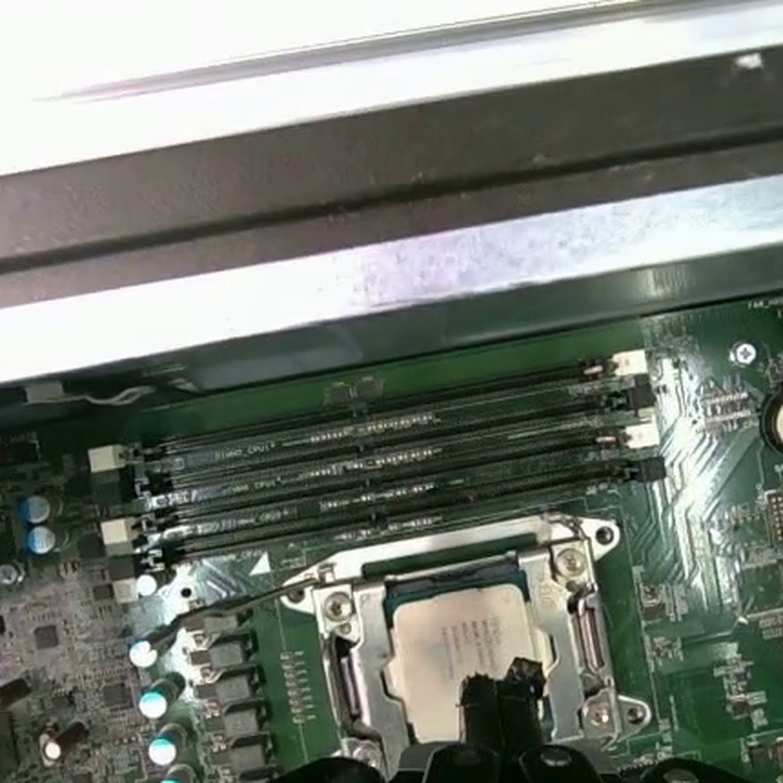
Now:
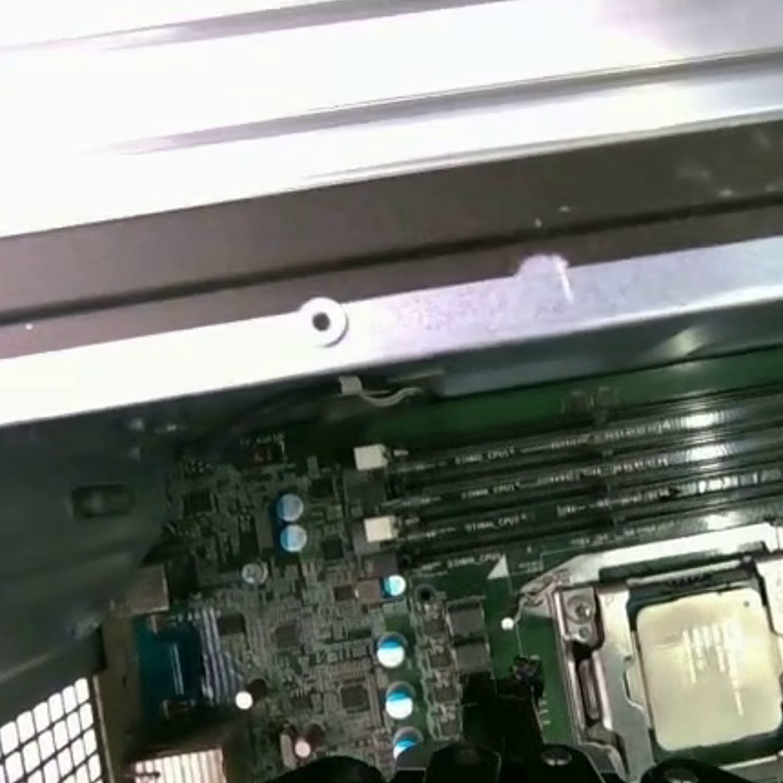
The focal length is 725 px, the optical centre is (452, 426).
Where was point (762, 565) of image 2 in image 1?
[524, 560]
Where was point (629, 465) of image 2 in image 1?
[393, 458]
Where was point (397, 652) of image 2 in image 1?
[149, 651]
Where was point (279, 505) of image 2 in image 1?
[25, 507]
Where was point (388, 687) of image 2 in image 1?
[151, 685]
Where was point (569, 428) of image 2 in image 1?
[330, 421]
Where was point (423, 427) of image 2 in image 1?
[179, 422]
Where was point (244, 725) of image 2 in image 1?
[5, 725]
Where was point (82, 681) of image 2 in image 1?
out of view
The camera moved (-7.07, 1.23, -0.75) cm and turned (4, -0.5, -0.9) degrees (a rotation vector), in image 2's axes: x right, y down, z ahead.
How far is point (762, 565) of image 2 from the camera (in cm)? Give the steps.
In image 1: (524, 560)
Lens distortion: small
Without the rotation = (524, 560) rotated by (-4, 0.5, 0.9) degrees = (529, 614)
Parallax in x = 529 − 762 = -233 px
Pixels from centre = 529 − 452 = 77 px
Depth = (focal length × move right − pixels from centre × move ahead) / parallax = (725 × (-7.07) − 77 × (-0.75)) / (-233) = (-5125.75 − (-57.75)) / (-233) = -5068 / (-233) = 21.8 cm
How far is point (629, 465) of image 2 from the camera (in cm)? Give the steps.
In image 1: (393, 458)
Lens distortion: small
Without the rotation = (393, 458) rotated by (-4, 0.5, 0.9) degrees = (398, 508)
Parallax in x = 398 − 629 = -231 px
Pixels from centre = 398 − 452 = -54 px
Depth = (focal length × move right − pixels from centre × move ahead) / parallax = (725 × (-7.07) − (-54) × (-0.75)) / (-231) = (-5125.75 − 40.5) / (-231) = -5166.25 / (-231) = 22.4 cm
